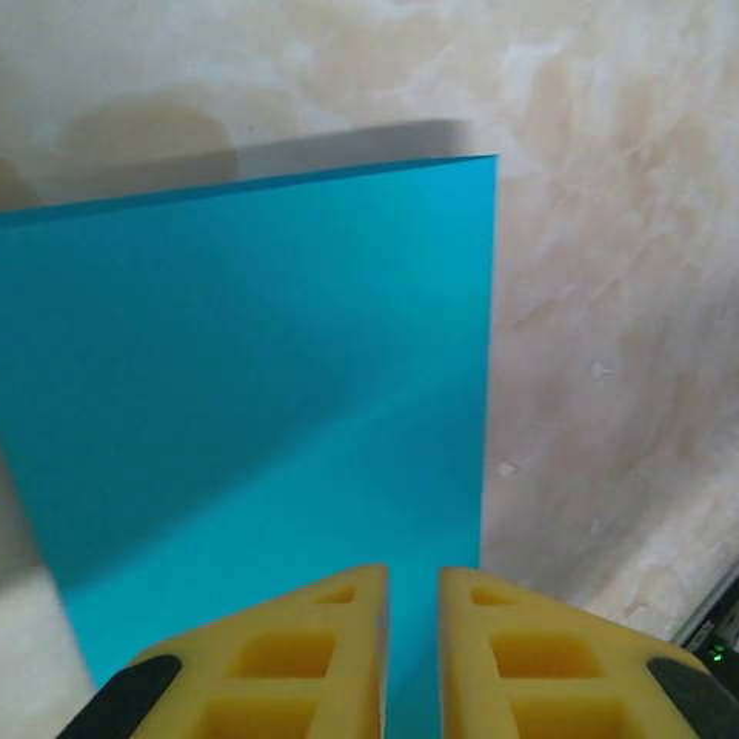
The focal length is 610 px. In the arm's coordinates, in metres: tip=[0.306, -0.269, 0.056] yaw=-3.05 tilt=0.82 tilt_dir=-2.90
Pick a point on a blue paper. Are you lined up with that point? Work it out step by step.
Blue paper: at (231, 376)
Going straight down, the gripper lands at: (283, 511)
Offset right in the picture ≈ -0.008 m
Offset up in the picture ≈ 0.030 m
Picture right, in the arm's axes = (cos(yaw), sin(yaw)) = (cos(-3.05), sin(-3.05)) = (-0.996, -0.091)
Picture up, in the arm's axes = (-sin(yaw), cos(yaw)) = (0.091, -0.996)
Move = offset right × picture right + offset up × picture up = -0.008 × (-0.996, -0.091) + 0.030 × (0.091, -0.996) = (0.011, -0.029) m
Target = tip + move = (0.306, -0.269) + (0.011, -0.029) = (0.317, -0.298) m
Distance to move = √(0.011² + (-0.029)²) = 0.031 m
Lined up (within 0.02 m)? 0.031 ≥ 0.02, so no
